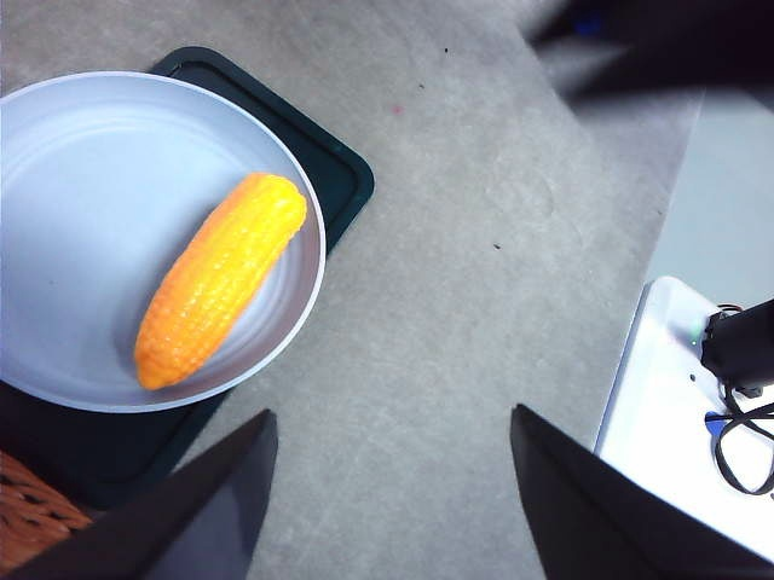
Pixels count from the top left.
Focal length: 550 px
Operator: Is it an upward or downward move in the gripper's image to point at the plate at (71, 157)?
[A] down
[B] up
Robot: [B]
Operator: Quick one: lateral offset from the jaws to the corn at (219, 277)?
[A] right by 0.094m
[B] left by 0.094m
Robot: [B]
Operator: Please report the distance between the fingertips and the white box at (677, 412).
[A] 0.380m
[B] 0.037m
[C] 0.081m
[D] 0.175m
Robot: [A]
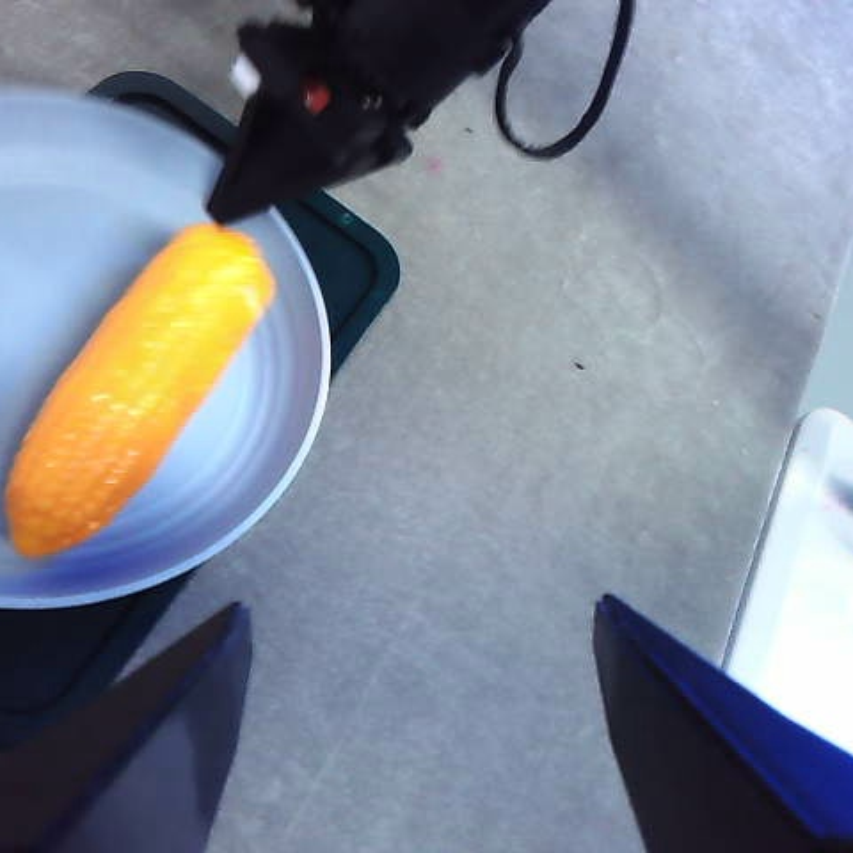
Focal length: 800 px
Operator: Quick one: lateral offset from the jaws to the orange-yellow corn at (137, 409)?
[A] left by 0.102m
[B] right by 0.102m
Robot: [A]
Operator: Please report the distance between the fingertips and the flat black tray at (361, 267).
[A] 0.295m
[B] 0.167m
Robot: [A]
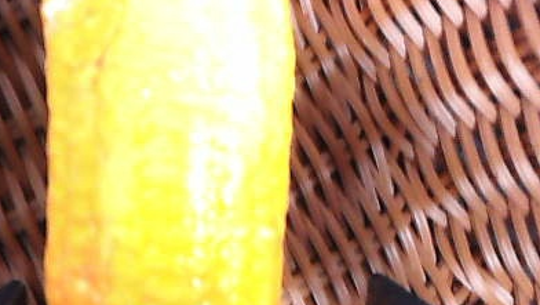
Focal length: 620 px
Operator: Quick one: lateral offset from the jaws to the corn at (168, 187)? (in m)
Robot: Left by 0.006m
